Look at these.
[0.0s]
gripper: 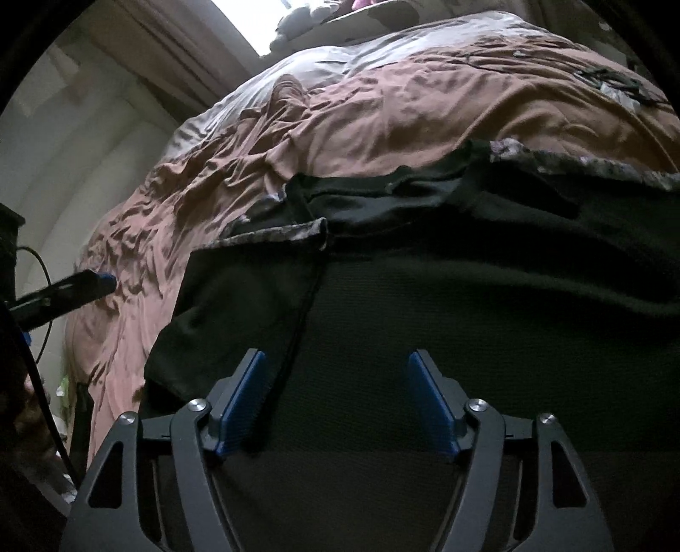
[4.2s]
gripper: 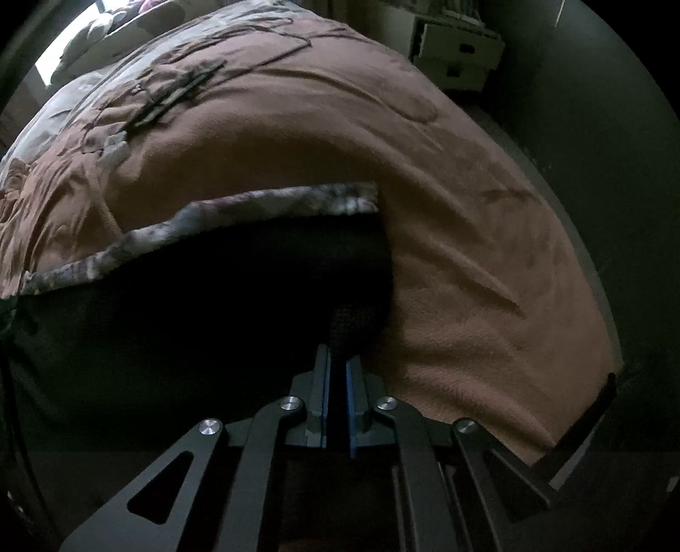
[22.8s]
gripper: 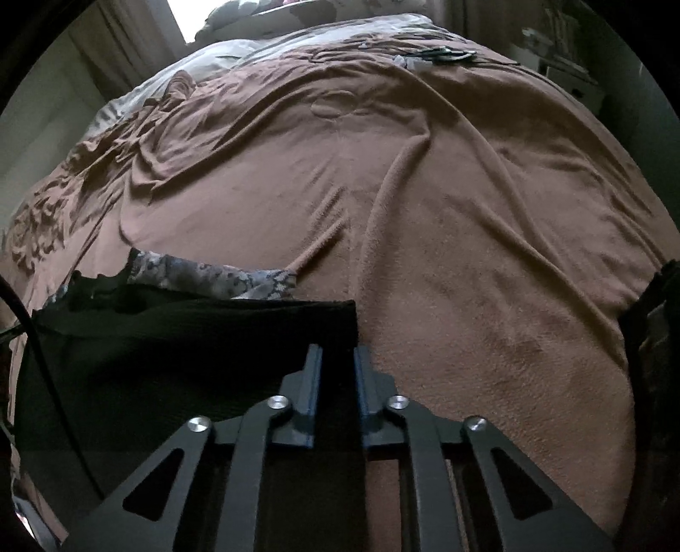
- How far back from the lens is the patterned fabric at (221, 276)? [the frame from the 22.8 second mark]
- 177mm.
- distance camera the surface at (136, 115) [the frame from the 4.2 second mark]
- That's 149mm.
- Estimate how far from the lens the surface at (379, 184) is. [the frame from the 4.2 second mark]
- Approximately 149mm.
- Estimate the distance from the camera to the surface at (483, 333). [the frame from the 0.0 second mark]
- Roughly 138mm from the viewpoint.
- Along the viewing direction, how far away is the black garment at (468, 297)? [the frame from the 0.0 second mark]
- Maybe 150mm.
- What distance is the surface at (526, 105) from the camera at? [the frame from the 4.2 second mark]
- About 741mm from the camera.
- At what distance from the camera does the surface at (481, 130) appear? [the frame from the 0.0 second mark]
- 191mm.
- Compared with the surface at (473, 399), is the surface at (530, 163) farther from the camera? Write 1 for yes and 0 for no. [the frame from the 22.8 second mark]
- 1
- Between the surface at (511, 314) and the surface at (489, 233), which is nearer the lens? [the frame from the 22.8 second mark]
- Pretty sure it's the surface at (511, 314).
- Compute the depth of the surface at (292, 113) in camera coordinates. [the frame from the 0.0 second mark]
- Around 377mm.
